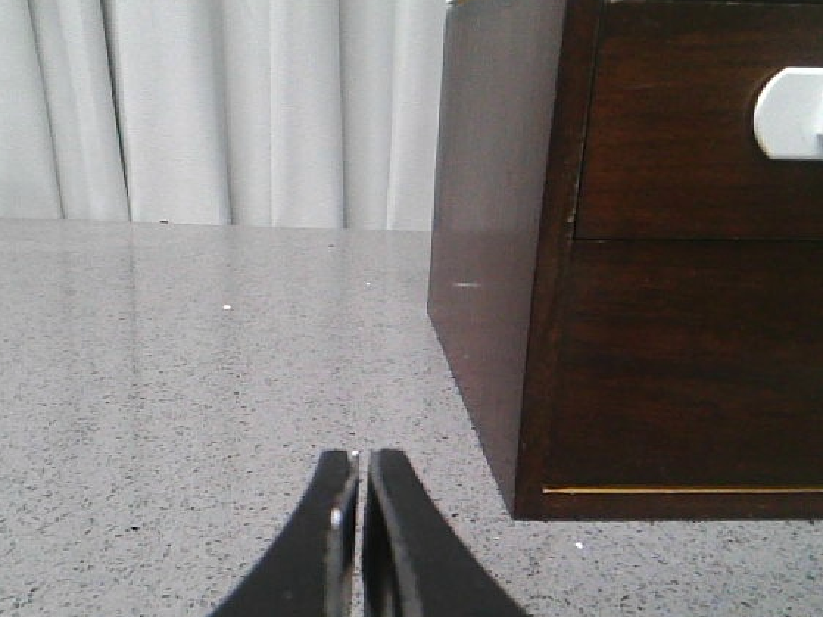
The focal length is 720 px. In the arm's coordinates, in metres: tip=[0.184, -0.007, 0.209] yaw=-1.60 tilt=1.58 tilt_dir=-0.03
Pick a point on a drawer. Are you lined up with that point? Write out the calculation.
Drawer: at (676, 170)
Where the gripper would land, going straight down: below the image
Offset right in the image ≈ 0.111 m
Offset up in the image ≈ 0.154 m
Image right, in the arm's axes = (cos(yaw), sin(yaw)) = (cos(-1.60), sin(-1.60)) = (-0.029, -1.000)
Image up, in the arm's axes = (-sin(yaw), cos(yaw)) = (1.000, -0.029)
Move = offset right × image right + offset up × image up = 0.111 × (-0.029, -1.000) + 0.154 × (1.000, -0.029) = (0.151, -0.115) m
Goal = tip + move = (0.184, -0.007) + (0.151, -0.115) = (0.335, -0.122) m
Length of the move = √(0.151² + (-0.115)²) = 0.190 m
Lined up (within 0.02 m)? 0.190 ≥ 0.02, so no
